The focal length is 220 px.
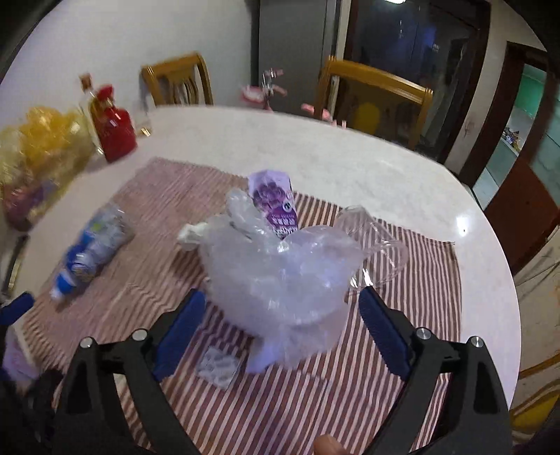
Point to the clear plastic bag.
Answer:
(280, 276)

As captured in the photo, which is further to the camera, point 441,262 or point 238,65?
point 238,65

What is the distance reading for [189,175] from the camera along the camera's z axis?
34.6 cm

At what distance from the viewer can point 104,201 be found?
29.7 centimetres

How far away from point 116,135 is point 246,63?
4.817ft

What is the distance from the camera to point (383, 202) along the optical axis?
338mm

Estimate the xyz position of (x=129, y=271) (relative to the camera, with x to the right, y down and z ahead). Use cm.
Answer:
(-19.7, 5.2, 22.0)

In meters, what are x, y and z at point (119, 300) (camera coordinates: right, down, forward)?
(-0.199, 0.084, 0.193)

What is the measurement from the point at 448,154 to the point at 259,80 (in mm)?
2254

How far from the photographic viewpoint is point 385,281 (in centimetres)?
24.0

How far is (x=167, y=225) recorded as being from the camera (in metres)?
0.271

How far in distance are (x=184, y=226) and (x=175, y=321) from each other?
0.221 meters

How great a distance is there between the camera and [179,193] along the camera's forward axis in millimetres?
315

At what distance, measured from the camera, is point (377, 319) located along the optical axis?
8.6 centimetres

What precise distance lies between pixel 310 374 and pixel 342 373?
32 mm

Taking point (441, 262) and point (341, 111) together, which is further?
point (341, 111)

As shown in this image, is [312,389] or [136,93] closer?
[312,389]

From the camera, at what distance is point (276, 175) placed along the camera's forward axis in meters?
0.238
